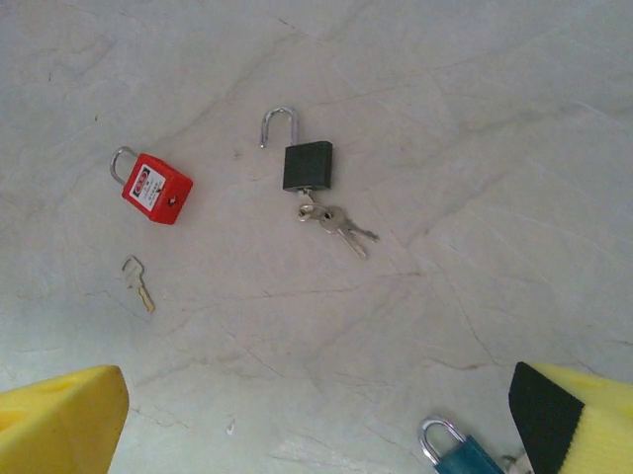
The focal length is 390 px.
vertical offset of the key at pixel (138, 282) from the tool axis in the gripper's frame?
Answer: down: 9.7 cm
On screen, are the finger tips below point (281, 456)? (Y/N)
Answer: N
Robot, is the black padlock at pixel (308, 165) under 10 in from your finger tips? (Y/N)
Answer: Y
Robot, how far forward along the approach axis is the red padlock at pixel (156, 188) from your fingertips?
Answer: 20.3 cm
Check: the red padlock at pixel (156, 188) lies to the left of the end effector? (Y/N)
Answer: Y
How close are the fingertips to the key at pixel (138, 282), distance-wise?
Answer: 25.9 cm
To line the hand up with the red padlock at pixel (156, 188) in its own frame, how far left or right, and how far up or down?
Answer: left: 11.6 cm and down: 2.0 cm
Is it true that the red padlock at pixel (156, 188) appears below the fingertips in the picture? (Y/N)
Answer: N
